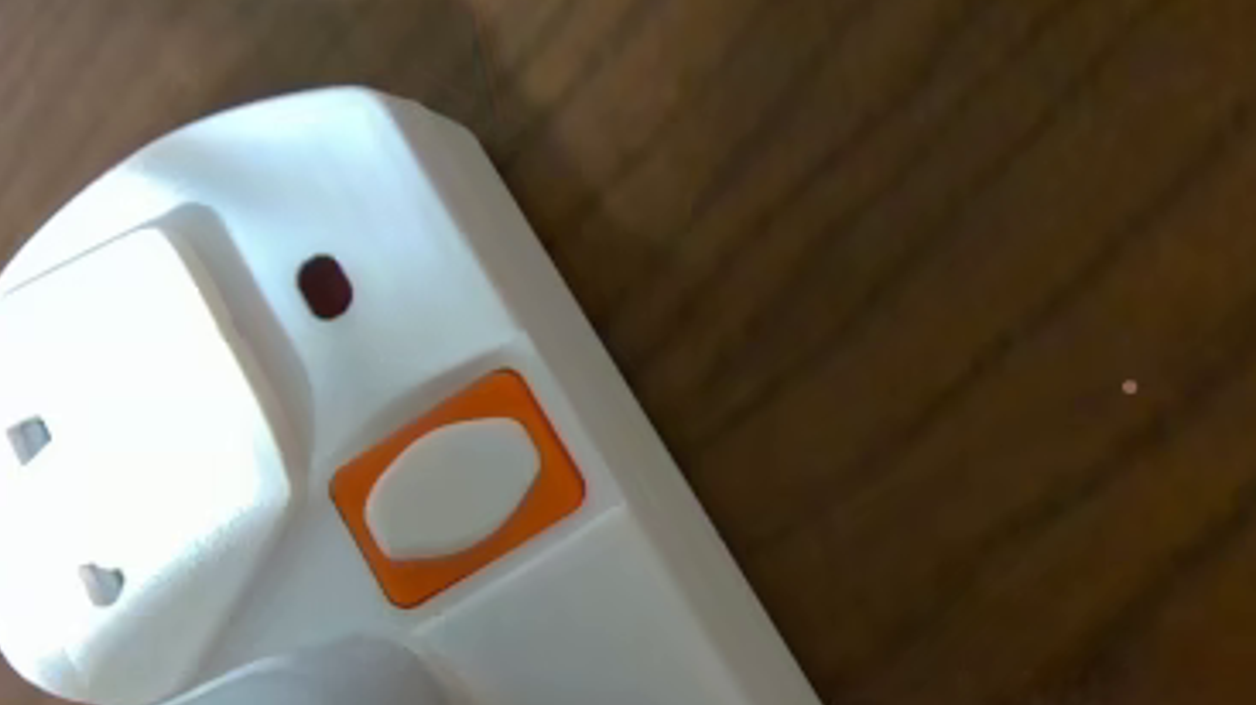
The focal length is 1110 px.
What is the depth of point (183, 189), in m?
0.111
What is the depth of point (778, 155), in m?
0.115
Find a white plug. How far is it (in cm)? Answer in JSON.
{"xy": [100, 450], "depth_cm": 11.2}
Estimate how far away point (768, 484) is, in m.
0.119
